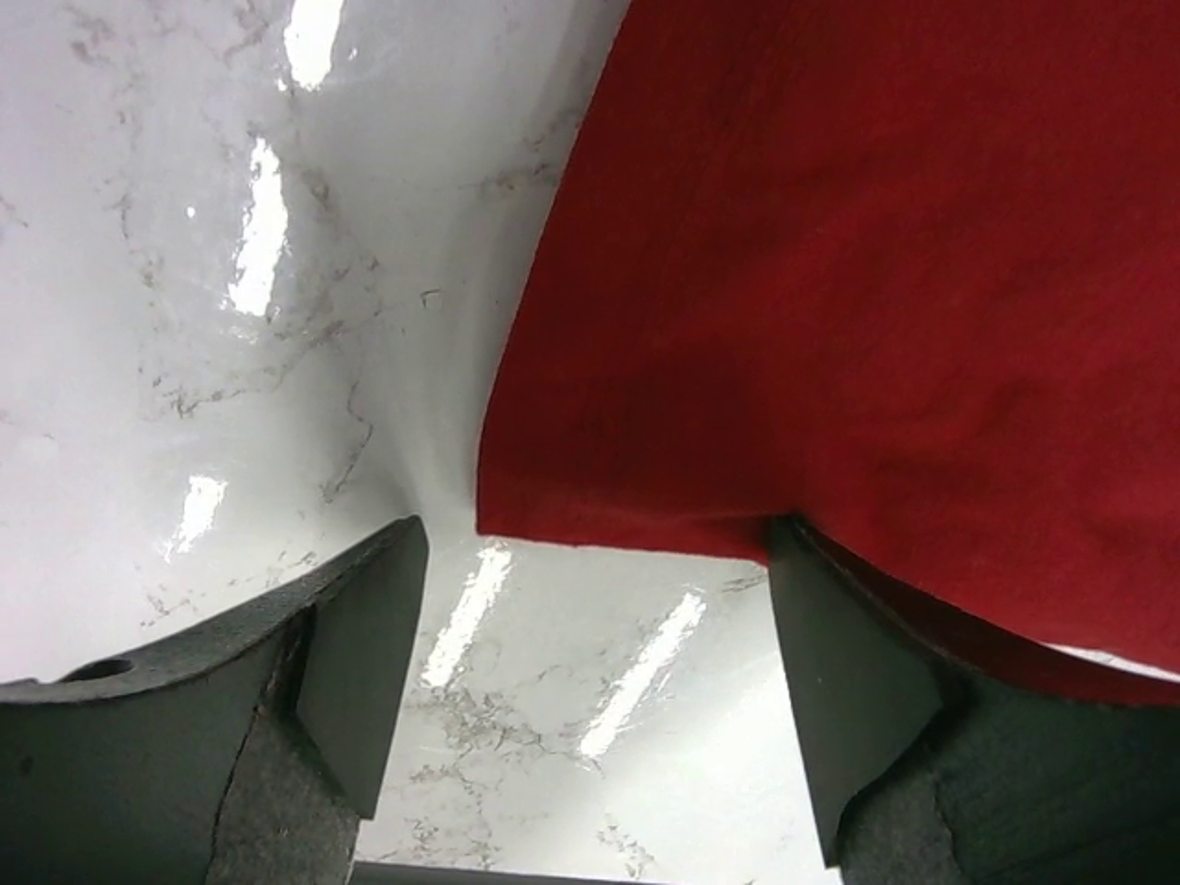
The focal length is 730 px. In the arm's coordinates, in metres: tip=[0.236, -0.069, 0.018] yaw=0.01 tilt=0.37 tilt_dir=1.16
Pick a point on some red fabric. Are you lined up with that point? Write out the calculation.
Red fabric: pixel (854, 281)
Going straight down, the gripper lands at: (589, 523)
Gap right in the picture: about 0.050 m
Gap up in the picture: about 0.049 m
Picture right, in the arm's axes = (cos(yaw), sin(yaw)) = (cos(0.01), sin(0.01)) = (1.000, 0.010)
Picture up, in the arm's axes = (-sin(yaw), cos(yaw)) = (-0.010, 1.000)
Move = gap right * picture right + gap up * picture up = 0.050 * (1.000, 0.010) + 0.049 * (-0.010, 1.000) = (0.050, 0.050) m
New position = tip + move = (0.236, -0.069) + (0.050, 0.050) = (0.286, -0.019) m
Length of the move = sqrt(0.050^2 + 0.050^2) = 0.071 m
Lined up (within 0.02 m)? 0.071 >= 0.02, so no
